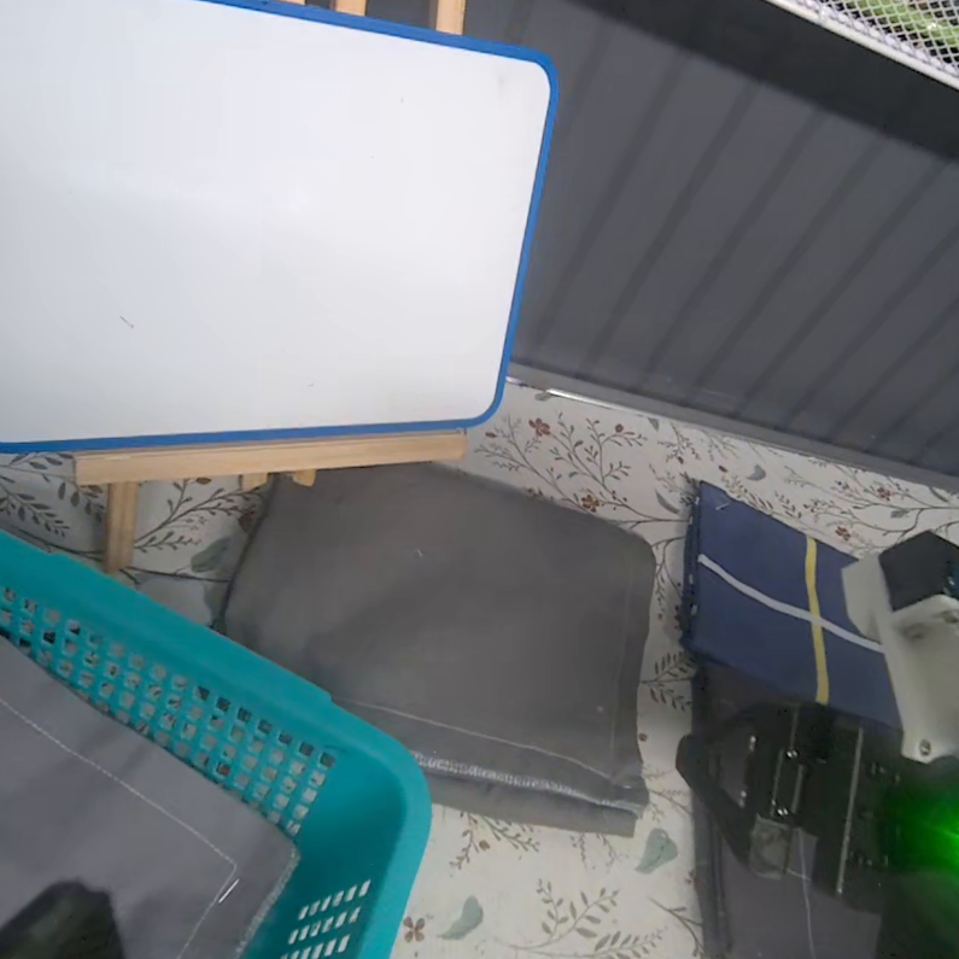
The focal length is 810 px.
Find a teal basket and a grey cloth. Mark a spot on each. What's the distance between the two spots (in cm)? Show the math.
Teal basket: at (246, 723), depth ≈ 37.6 cm
Grey cloth: at (448, 597), depth ≈ 49.3 cm
Difference across the image ≈ 9.4 cm
Depth difference = 49.3 - 37.6 = 11.7 cm
Straight-line distance = √(difference across the image² + depth difference²) = √(9.4² + 11.7²) = 15.0 cm
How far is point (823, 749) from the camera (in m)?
0.326
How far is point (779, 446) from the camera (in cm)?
77.4
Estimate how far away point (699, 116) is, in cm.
58.0
